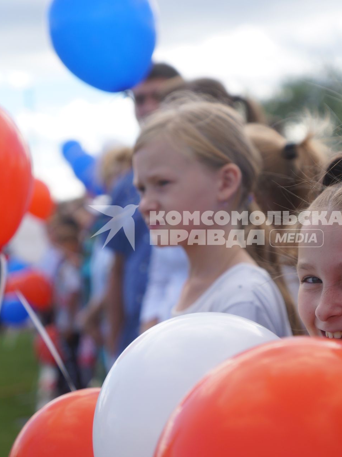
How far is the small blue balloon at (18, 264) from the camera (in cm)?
930.5
